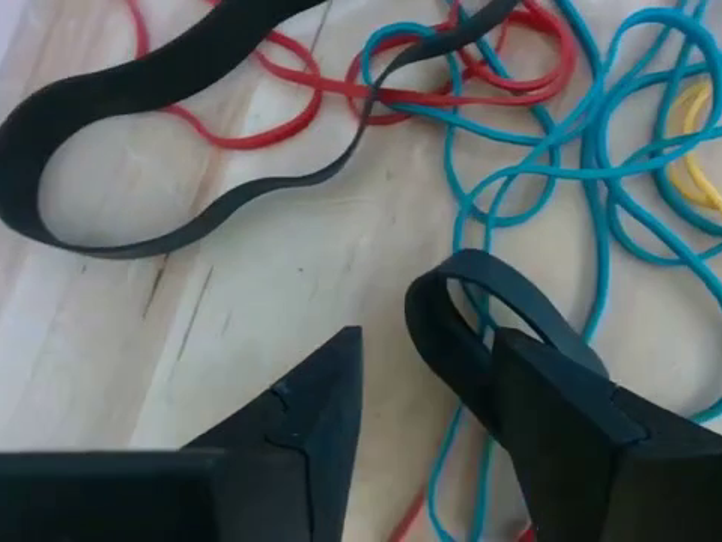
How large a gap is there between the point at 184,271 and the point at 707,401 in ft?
0.439

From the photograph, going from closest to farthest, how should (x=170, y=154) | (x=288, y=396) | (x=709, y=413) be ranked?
1. (x=288, y=396)
2. (x=709, y=413)
3. (x=170, y=154)

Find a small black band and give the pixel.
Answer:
(471, 309)

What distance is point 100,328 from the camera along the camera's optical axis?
129mm

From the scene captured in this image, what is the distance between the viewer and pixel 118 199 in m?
0.134

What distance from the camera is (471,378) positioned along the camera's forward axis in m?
0.110

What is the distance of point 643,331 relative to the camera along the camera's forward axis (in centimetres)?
11.6

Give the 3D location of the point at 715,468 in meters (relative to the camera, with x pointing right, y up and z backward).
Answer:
(0.034, -0.019, -0.045)

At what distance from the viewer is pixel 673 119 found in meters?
0.122

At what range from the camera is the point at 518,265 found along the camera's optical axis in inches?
4.78

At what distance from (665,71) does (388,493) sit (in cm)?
12.9

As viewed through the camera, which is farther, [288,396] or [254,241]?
[254,241]

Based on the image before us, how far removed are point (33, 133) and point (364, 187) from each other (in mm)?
87

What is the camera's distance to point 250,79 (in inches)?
5.30

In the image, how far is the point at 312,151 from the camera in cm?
13.0

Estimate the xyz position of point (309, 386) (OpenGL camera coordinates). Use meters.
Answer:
(-0.008, -0.017, -0.075)

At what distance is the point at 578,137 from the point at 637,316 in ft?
0.157
